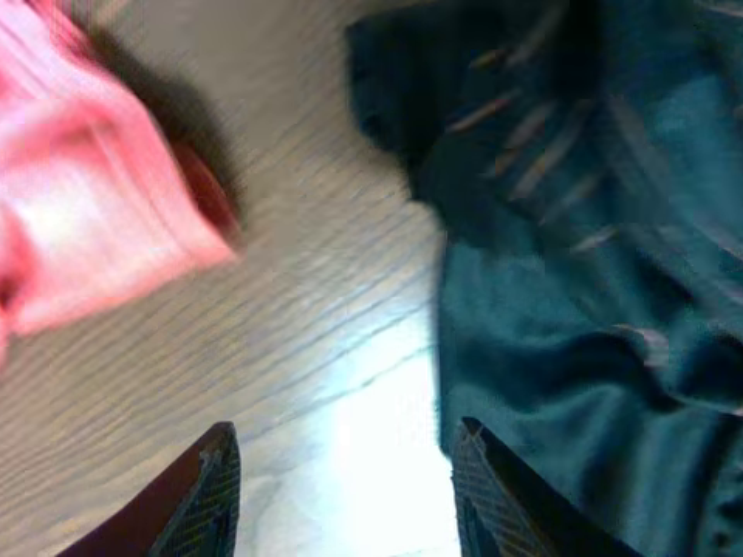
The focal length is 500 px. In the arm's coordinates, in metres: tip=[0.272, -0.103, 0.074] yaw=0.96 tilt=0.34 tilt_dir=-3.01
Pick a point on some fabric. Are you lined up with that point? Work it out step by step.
Fabric: pixel (610, 130)
Where the gripper would land: (401, 333)
Gap right in the picture ≈ 0.052 m
Gap up in the picture ≈ 0.064 m
Picture right, in the arm's axes = (cos(yaw), sin(yaw)) = (cos(0.96), sin(0.96)) = (0.574, 0.819)
Picture up, in the arm's axes = (-sin(yaw), cos(yaw)) = (-0.819, 0.574)
Move = gap right * picture right + gap up * picture up = 0.052 * (0.574, 0.819) + 0.064 * (-0.819, 0.574) = (-0.023, 0.079) m
New position = tip + move = (0.272, -0.103) + (-0.023, 0.079) = (0.249, -0.024) m
Length of the move = sqrt((-0.023)^2 + 0.079^2) = 0.082 m
Lined up (within 0.02 m)? 0.082 >= 0.02, so no
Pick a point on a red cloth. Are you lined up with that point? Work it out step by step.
Red cloth: pixel (28, 218)
Where the gripper would land: (401, 333)
Gap right in the picture ≈ -0.145 m
Gap up in the picture ≈ 0.038 m
Picture right, in the arm's axes = (cos(yaw), sin(yaw)) = (cos(0.96), sin(0.96)) = (0.574, 0.819)
Picture up, in the arm's axes = (-sin(yaw), cos(yaw)) = (-0.819, 0.574)
Move = gap right * picture right + gap up * picture up = -0.145 * (0.574, 0.819) + 0.038 * (-0.819, 0.574) = (-0.114, -0.097) m
New position = tip + move = (0.272, -0.103) + (-0.114, -0.097) = (0.158, -0.200) m
Length of the move = sqrt((-0.114)^2 + (-0.097)^2) = 0.150 m
Lined up (within 0.02 m)? 0.150 >= 0.02, so no
